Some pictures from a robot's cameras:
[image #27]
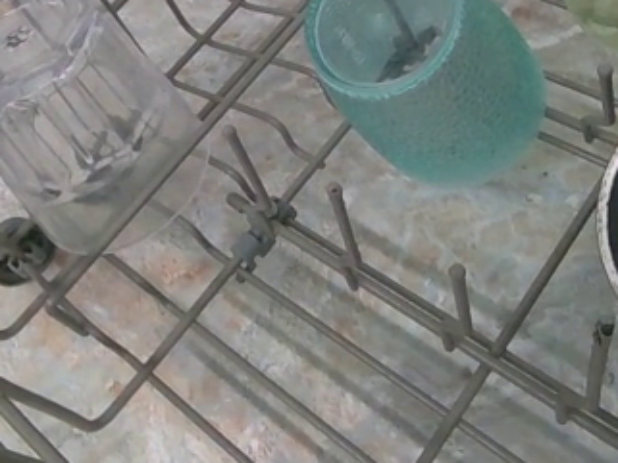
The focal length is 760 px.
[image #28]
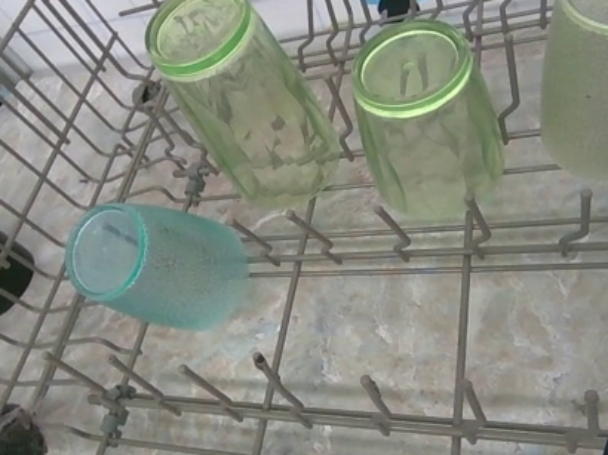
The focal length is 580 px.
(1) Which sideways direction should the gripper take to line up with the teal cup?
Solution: left
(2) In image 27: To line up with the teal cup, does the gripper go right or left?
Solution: right
